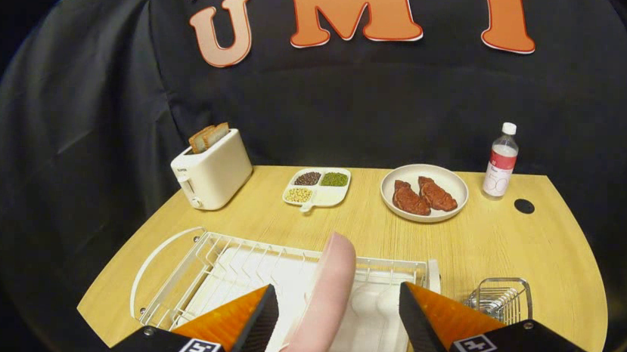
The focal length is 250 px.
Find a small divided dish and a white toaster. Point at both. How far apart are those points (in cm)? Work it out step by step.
Small divided dish: pixel (320, 195), depth ≈ 57.7 cm
White toaster: pixel (212, 172), depth ≈ 53.5 cm
Offset in the image plane ≈ 26.3 cm
Depth offset = 57.7 - 53.5 = 4.2 cm
Total distance = √(offset in the image plane² + depth offset²) = √(26.3² + 4.2²) = 26.6 cm
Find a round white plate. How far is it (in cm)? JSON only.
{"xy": [408, 172], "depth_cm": 60.3}
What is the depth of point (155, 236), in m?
0.522
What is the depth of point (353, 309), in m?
0.313
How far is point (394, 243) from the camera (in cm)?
43.5
